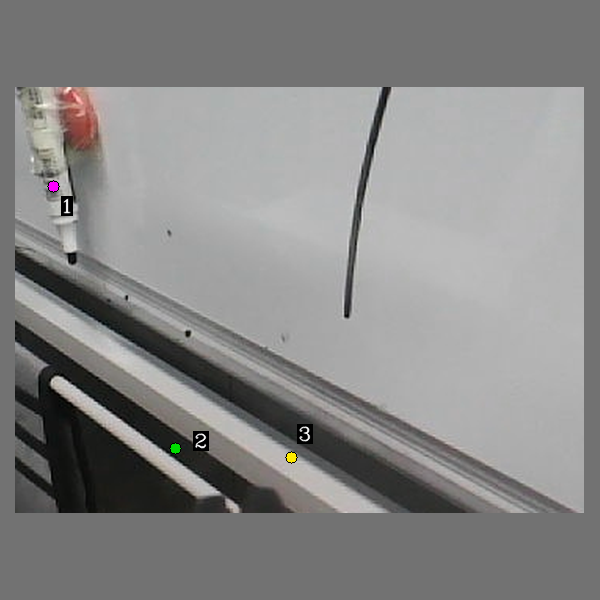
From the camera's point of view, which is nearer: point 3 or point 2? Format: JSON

{"answer": "point 3"}

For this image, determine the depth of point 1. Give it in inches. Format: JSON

{"answer_in": 13.7}

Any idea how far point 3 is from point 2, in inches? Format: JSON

{"answer_in": 4.0}

